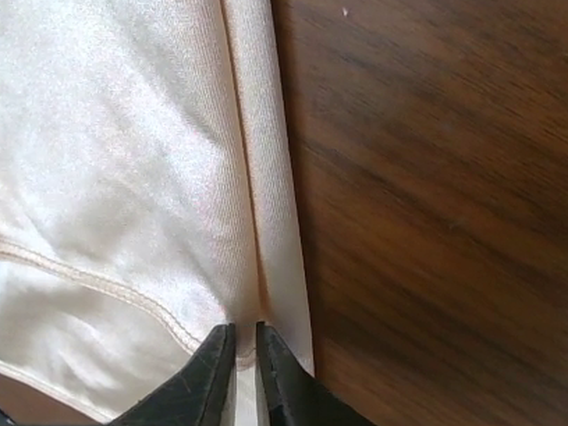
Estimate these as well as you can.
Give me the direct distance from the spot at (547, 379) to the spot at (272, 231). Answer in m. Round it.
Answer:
0.07 m
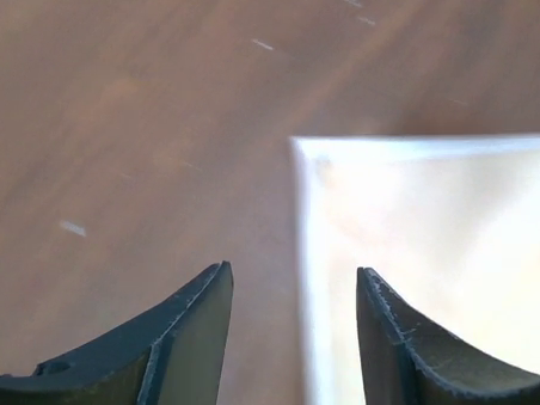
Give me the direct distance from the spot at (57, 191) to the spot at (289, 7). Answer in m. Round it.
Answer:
0.22 m
